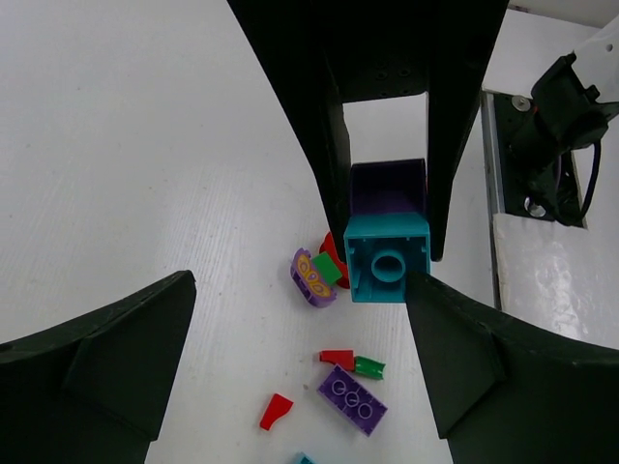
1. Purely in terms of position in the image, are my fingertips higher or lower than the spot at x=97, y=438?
higher
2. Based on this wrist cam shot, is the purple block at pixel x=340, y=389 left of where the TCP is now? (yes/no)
no
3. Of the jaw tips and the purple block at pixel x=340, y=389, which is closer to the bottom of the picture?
the purple block at pixel x=340, y=389
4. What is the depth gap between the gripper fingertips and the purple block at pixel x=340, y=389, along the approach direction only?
3.2 centimeters
